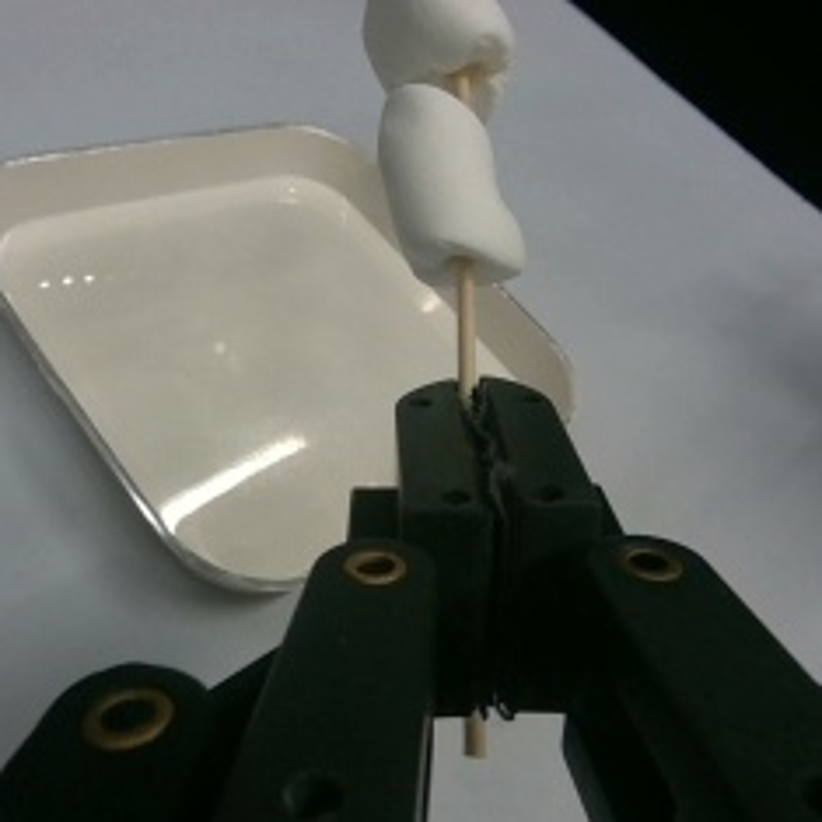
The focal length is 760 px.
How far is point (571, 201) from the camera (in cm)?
36.3
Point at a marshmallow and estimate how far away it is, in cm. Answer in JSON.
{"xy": [452, 218], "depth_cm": 11.4}
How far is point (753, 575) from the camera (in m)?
0.26
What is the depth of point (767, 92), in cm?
71.4
